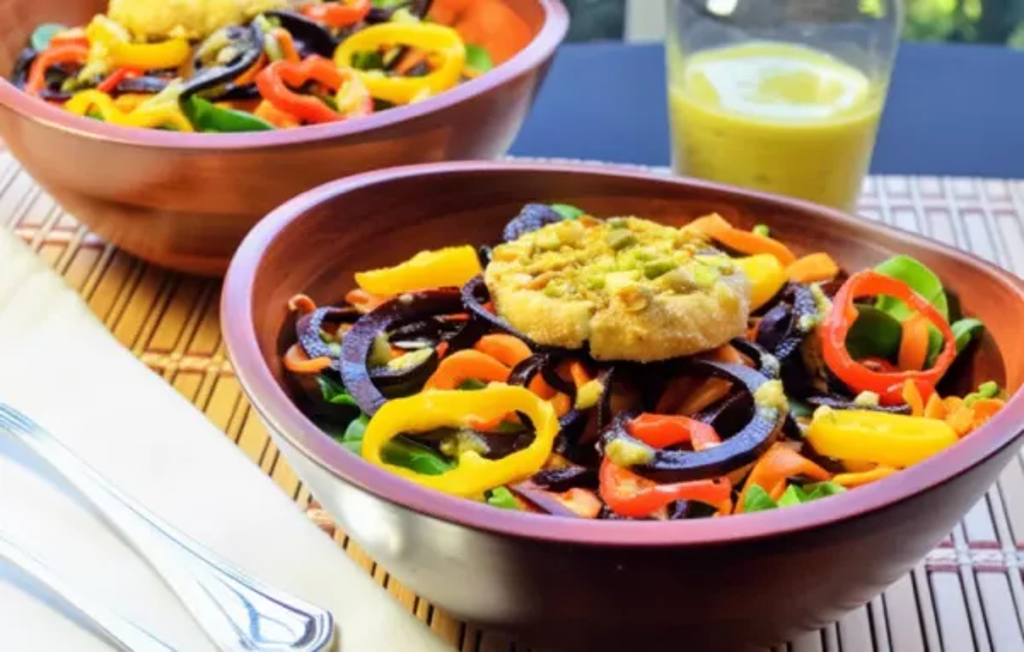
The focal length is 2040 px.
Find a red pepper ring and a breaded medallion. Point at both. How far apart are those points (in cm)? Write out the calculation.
Red pepper ring: pixel (867, 374), depth ≈ 52.3 cm
Breaded medallion: pixel (618, 289), depth ≈ 50.9 cm
Gap across the image ≈ 6.8 cm
Depth gap = 52.3 − 50.9 = 1.4 cm
Distance = √(gap across the image² + depth gap²) = √(6.8² + 1.4²) = 6.9 cm
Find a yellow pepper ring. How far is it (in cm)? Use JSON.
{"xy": [459, 415], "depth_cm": 50.2}
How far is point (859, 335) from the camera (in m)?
0.550
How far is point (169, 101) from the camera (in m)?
0.649
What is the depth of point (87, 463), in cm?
54.4
